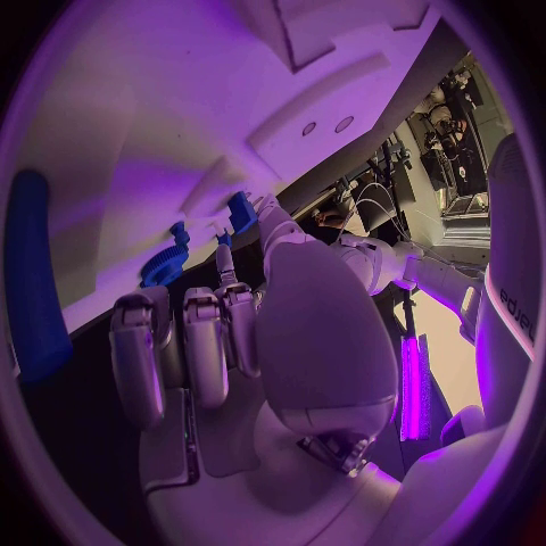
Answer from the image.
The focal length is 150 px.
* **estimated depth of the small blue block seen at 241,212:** 133mm.
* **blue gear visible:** Yes.
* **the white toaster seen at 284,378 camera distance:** Not in this picture.
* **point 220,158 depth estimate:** 88mm.
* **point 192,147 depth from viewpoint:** 66mm.
